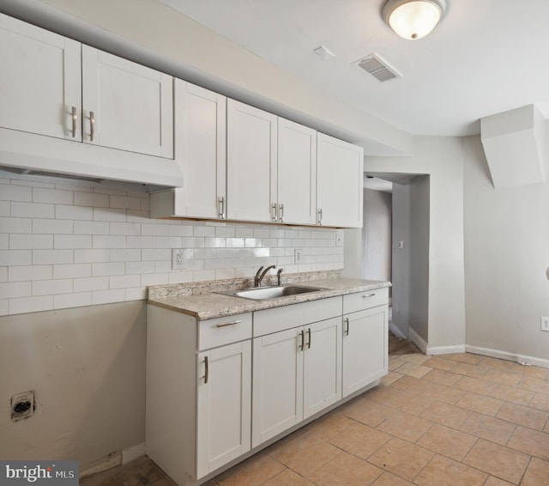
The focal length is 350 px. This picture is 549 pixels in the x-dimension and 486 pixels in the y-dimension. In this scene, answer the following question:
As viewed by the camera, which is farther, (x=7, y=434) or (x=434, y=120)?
(x=434, y=120)

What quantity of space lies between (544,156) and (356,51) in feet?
8.38

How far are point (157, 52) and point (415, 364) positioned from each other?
145 inches

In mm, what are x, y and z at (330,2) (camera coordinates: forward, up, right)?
(1836, 1265, 295)

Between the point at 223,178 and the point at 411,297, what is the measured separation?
344cm

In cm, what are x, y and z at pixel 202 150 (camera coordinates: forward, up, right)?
(212, 56, -44)

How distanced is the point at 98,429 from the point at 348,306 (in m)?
1.85

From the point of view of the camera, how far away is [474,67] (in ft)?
8.25

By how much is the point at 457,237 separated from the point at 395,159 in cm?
118

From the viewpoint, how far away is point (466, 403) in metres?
2.85

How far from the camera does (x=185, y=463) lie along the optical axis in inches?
72.4

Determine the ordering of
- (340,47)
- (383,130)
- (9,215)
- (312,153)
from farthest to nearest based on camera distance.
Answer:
1. (383,130)
2. (312,153)
3. (340,47)
4. (9,215)

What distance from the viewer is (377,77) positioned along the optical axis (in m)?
2.65

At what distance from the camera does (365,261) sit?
266 inches

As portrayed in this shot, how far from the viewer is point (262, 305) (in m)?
2.06

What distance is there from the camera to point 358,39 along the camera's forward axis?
216 cm

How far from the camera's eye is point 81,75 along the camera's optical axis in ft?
5.39

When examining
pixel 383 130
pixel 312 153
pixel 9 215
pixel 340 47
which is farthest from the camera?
pixel 383 130

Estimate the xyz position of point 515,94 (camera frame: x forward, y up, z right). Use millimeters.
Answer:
(2986, 1266, 2058)

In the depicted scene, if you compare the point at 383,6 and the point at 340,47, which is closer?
the point at 383,6

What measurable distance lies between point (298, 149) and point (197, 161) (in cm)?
96

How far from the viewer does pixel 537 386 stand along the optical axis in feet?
10.3
